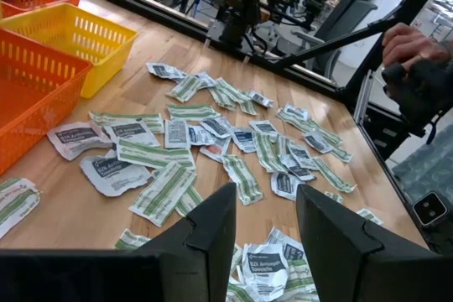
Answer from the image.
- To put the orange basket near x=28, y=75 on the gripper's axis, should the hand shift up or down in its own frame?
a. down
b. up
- b
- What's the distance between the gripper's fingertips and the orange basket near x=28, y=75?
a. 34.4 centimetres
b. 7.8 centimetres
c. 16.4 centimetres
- a
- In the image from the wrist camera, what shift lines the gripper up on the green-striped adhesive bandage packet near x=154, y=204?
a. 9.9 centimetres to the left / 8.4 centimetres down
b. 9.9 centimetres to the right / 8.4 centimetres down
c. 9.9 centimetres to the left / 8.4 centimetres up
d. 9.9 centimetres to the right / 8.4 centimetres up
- a
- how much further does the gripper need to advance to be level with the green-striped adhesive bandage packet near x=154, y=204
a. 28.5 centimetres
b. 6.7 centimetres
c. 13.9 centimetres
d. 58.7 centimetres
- c
